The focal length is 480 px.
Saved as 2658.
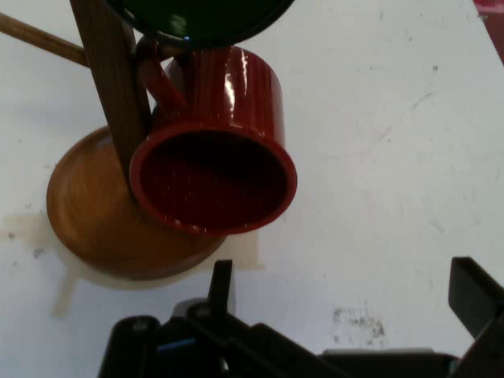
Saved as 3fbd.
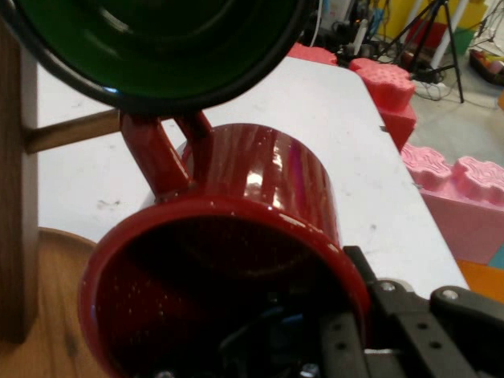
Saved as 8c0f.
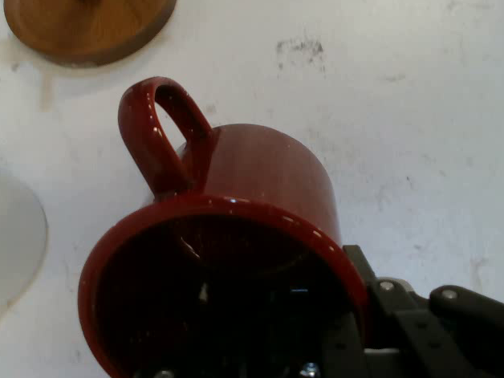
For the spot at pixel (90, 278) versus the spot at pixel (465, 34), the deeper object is the spot at pixel (465, 34).
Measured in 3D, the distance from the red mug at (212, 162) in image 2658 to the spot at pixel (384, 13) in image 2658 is 12.3 in.
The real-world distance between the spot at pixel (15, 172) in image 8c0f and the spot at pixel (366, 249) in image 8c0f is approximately 10.3 in.
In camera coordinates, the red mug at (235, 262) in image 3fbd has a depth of 8.0 in.
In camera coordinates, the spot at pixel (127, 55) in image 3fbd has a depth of 6.1 in.
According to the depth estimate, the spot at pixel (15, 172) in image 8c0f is 14.4 in from the camera.
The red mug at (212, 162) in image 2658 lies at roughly 14.2 in from the camera.
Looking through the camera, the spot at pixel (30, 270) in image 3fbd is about 9.8 in away.
